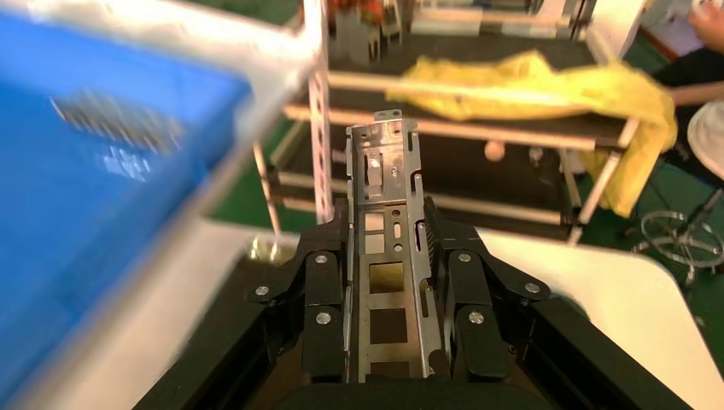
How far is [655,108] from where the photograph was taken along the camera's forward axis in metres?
1.286

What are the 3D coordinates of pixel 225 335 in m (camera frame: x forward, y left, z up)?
(0.090, 0.033, -0.031)

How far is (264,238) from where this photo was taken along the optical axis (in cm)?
61.0

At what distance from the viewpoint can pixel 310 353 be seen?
8.5 centimetres

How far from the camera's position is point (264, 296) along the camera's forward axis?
0.106 meters

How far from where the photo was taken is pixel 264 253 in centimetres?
59.0

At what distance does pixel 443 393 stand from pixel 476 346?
0.064ft

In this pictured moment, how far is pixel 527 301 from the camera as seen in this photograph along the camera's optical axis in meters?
0.104

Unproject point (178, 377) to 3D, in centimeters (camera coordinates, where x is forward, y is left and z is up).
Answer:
(7.8, 3.9, -3.6)

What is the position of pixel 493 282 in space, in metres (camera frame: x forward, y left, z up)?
(0.115, -0.041, -0.023)

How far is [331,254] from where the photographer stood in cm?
12.3

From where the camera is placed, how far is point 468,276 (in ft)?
0.360

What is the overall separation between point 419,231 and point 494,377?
0.277 feet

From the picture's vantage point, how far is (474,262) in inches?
4.61
